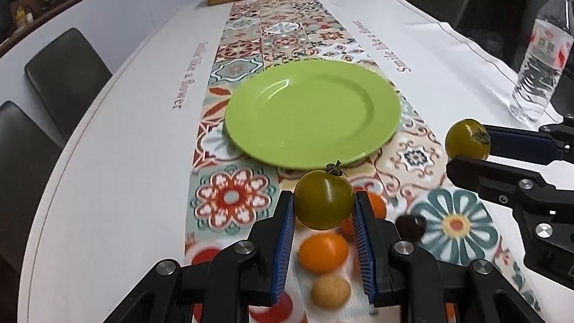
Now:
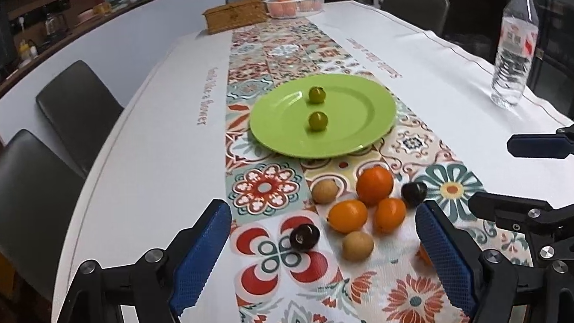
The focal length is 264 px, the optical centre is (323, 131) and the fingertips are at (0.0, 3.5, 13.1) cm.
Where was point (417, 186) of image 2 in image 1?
[415, 220]
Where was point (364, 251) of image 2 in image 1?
[337, 297]
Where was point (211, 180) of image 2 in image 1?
[175, 179]
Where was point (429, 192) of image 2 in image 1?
[428, 226]
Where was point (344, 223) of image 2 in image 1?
[317, 262]
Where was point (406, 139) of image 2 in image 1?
[409, 151]
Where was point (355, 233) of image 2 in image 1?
[330, 276]
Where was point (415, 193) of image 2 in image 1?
[412, 228]
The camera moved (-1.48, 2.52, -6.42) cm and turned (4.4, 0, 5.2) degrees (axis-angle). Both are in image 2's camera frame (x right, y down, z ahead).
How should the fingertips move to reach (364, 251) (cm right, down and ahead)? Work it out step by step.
Same point in image 1: (337, 297)
Lens distortion: too large to triangulate
Estimated depth ≈ 20.8 cm
Right of the camera ≈ 3.5 cm
Down from the camera ≈ 10.3 cm
Offset = (right, down, depth) - fingertips = (3.5, 10.3, 20.8) - (0.0, 3.5, 13.1) = (3.5, 6.8, 7.7) cm
Between the fingers? no
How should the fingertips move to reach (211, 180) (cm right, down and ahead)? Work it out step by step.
Same point in image 1: (175, 179)
Lens distortion: too large to triangulate
Estimated depth ≈ 31.8 cm
Right of the camera ≈ -14.6 cm
Down from the camera ≈ 6.4 cm
Offset = (right, down, depth) - fingertips = (-14.6, 6.4, 31.8) - (0.0, 3.5, 13.1) = (-14.6, 2.9, 18.7) cm
Between the fingers? no
